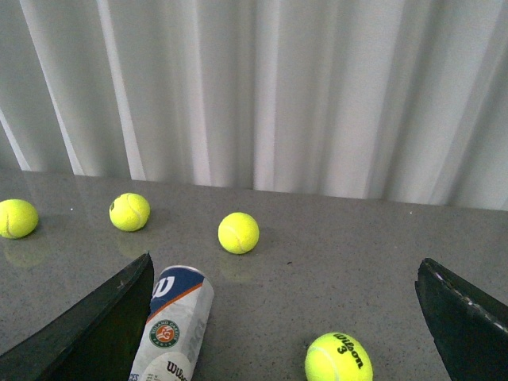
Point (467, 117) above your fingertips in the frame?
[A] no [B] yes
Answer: [B]
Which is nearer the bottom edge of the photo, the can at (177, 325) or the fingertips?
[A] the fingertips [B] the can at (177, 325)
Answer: [B]
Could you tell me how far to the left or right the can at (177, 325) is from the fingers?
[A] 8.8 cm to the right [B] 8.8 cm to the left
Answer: [B]
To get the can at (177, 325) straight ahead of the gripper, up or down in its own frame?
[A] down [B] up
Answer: [A]
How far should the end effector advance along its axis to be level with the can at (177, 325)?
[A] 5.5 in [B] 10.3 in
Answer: [A]
